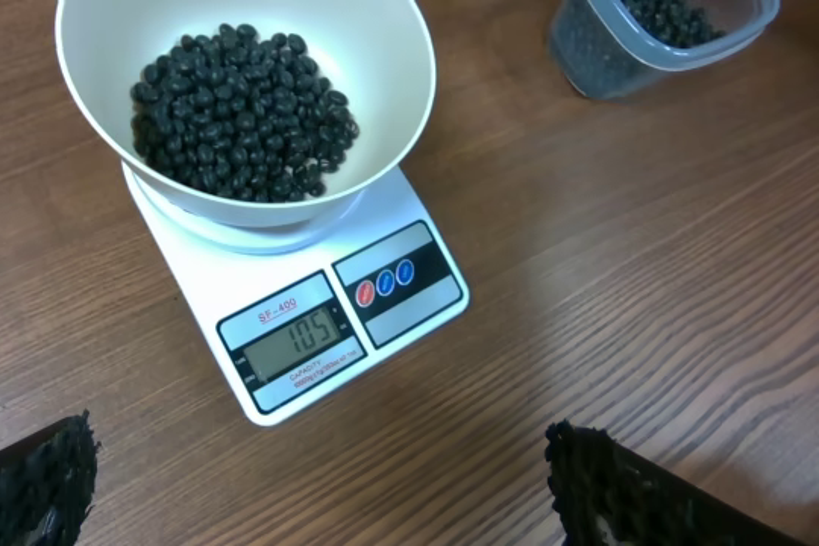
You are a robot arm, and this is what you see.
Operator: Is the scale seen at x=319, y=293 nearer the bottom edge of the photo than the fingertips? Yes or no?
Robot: no
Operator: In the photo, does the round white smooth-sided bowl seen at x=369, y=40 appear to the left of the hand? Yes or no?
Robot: no
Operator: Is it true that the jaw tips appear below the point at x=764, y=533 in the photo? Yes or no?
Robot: no
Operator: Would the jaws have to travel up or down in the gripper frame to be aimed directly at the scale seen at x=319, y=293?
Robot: down
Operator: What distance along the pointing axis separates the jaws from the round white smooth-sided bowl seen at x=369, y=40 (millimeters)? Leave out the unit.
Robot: 236
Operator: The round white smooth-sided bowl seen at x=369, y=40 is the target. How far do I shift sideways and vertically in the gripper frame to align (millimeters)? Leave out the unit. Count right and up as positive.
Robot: 18, 69
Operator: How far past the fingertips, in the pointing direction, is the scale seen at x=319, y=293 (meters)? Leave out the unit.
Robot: 0.172
